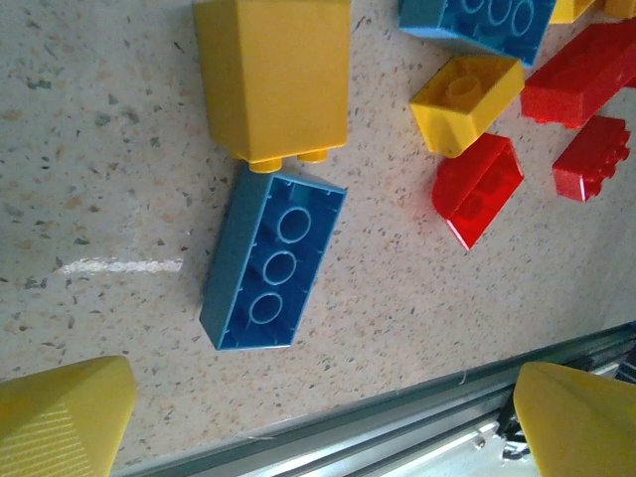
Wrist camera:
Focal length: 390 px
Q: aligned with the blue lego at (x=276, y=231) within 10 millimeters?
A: No.
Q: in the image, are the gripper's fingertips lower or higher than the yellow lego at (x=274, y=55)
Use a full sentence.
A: In the image, the gripper's fingertips appear lower than the yellow lego at (x=274, y=55).
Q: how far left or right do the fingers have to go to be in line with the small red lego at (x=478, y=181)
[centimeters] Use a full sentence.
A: In the left-right direction, the small red lego at (x=478, y=181) is displaced from the claw by 6.9 centimeters to the right.
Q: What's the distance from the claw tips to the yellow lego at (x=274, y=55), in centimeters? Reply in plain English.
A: Straight-line range from the fingertips to the yellow lego at (x=274, y=55): 7.9 centimeters.
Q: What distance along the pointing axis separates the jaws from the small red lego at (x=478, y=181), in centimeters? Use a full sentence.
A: The approach depth from the fingertips to the small red lego at (x=478, y=181) is about 10.0 centimeters.
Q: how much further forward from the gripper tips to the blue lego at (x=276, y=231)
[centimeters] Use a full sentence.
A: Ignoring sideways offset, the blue lego at (x=276, y=231) is ahead of the fingertips along the approach axis by 4.6 centimeters.
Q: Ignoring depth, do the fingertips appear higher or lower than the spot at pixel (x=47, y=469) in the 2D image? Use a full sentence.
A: The fingertips are higher in the 2D image.
